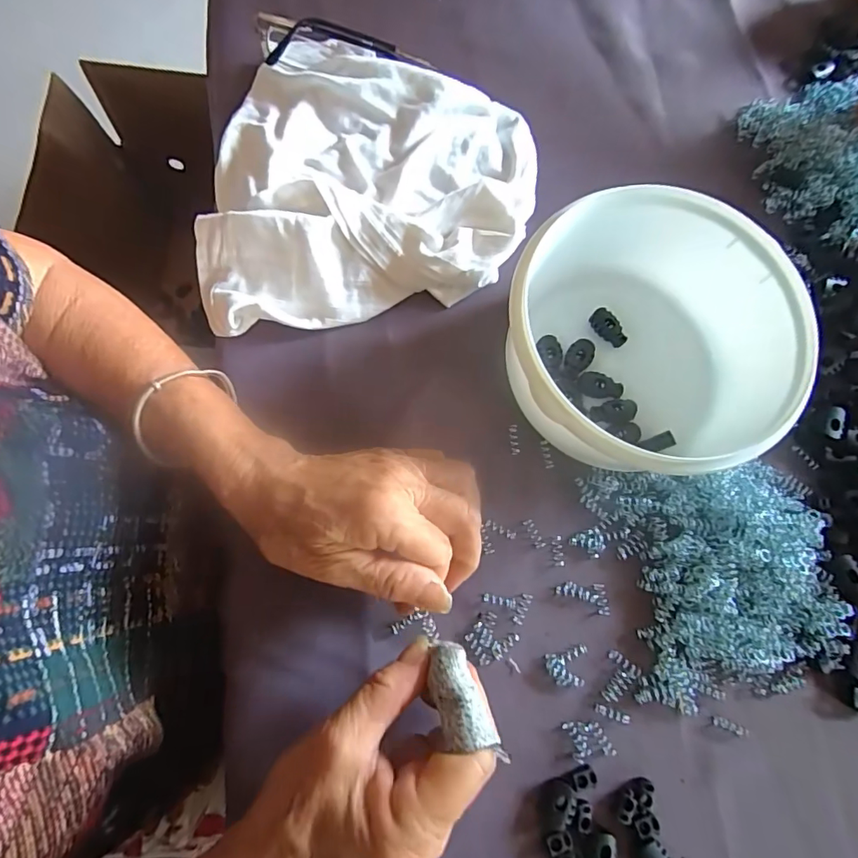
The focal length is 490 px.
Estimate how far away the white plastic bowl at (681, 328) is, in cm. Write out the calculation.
Edges: (507, 330), (818, 330)
Real size ≈ 18.5 cm
Size in pixels = 818 - 507 = 311 px
Depth = focal length · real size / size in pixels = 490 · 18.5 / 311 = 29.1 cm
